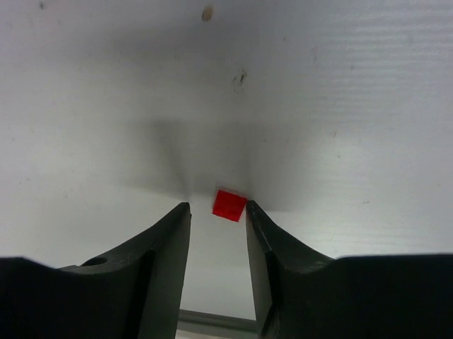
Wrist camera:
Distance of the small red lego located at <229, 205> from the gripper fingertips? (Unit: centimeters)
0.6 centimeters
